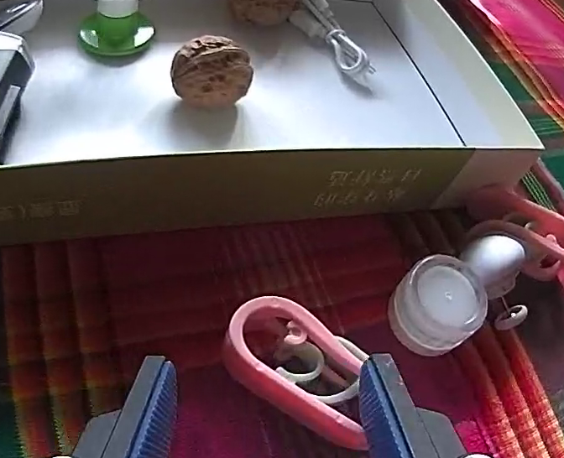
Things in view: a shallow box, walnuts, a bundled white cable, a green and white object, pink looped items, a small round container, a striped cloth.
<question>please estimate depth for the shallow cardboard box @ 182,190</question>
<answer>About 14 cm.</answer>
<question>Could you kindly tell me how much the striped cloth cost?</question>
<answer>Sorry, the photo can't tell me.</answer>
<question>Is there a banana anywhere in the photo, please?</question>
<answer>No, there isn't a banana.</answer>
<question>Which of the two, the point @ 436,303 or the point at 452,243, is further from the camera?</question>
<answer>The point at 452,243.</answer>
<question>If you measured straight from the shallow cardboard box @ 182,190 to the pink clip @ 292,372 with a ruler, what would you get?</question>
<answer>About 6 cm.</answer>
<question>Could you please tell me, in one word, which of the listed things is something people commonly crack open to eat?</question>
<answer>Walnuts</answer>
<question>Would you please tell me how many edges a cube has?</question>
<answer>A cube has twelve edges.</answer>
<question>What's the range from the camera to the green-and-white spool @ 116,10?</question>
<answer>About 19 cm.</answer>
